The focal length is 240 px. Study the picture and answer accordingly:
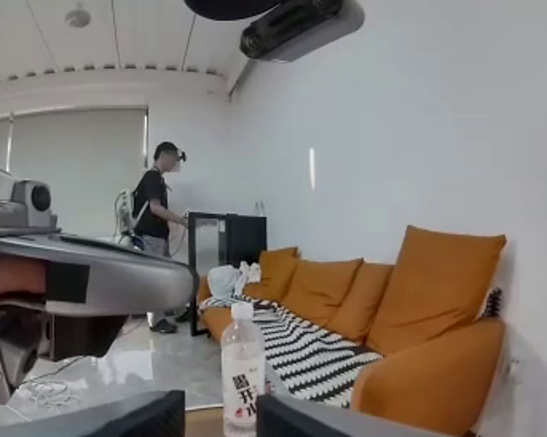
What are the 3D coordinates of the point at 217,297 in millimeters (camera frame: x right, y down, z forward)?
(-426, 614, 1770)

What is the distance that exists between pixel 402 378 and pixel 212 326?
1271 mm

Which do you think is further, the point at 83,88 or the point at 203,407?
the point at 83,88

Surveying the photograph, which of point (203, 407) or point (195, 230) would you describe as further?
point (195, 230)

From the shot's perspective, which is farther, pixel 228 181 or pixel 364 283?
pixel 228 181

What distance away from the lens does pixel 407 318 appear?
0.793 metres

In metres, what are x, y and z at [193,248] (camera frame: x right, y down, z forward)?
(-0.657, 0.233, 1.910)

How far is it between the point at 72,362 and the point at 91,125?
109.32 inches

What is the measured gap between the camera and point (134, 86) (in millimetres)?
2601

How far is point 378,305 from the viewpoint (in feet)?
3.188

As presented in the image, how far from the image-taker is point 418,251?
939 millimetres

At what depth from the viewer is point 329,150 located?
63.87 inches

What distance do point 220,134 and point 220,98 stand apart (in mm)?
546

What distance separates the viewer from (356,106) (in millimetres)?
1413

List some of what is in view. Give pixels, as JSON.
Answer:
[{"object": "water bottle", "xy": [246, 375]}]

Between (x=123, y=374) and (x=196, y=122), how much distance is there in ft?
9.557

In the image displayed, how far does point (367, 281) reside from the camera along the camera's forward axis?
105.8cm

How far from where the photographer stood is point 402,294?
2.881ft
